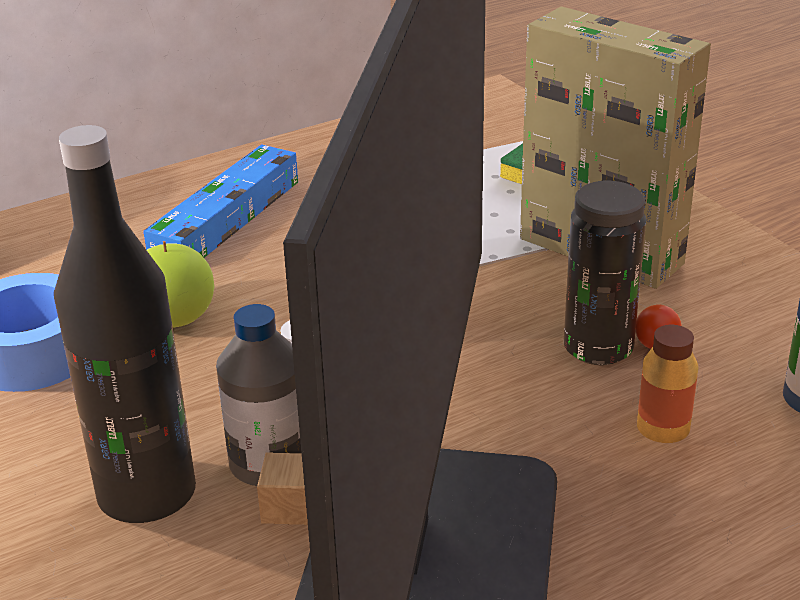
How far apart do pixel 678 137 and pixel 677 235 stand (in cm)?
11.1

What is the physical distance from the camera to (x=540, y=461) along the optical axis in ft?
3.198

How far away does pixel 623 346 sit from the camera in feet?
3.543

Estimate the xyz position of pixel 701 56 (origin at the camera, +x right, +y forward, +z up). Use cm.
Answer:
(25.9, 108.8, 21.0)

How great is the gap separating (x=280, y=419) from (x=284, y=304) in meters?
0.256

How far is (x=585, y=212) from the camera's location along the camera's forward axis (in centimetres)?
101.6

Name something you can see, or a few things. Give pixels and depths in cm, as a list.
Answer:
- box (611,127): 113.2 cm
- jar (604,272): 103.3 cm

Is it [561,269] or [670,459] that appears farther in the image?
[561,269]

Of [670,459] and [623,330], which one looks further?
[623,330]

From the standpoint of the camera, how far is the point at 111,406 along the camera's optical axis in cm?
88.2

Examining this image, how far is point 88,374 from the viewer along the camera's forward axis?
870mm

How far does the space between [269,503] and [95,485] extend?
0.438 feet

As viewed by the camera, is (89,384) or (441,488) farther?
(441,488)

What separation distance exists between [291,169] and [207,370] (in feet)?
1.095

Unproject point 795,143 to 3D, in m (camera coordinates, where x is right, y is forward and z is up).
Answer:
(0.906, 2.898, 0.359)

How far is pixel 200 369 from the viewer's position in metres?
1.101

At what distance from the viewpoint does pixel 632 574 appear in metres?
0.888

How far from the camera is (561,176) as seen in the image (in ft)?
3.919
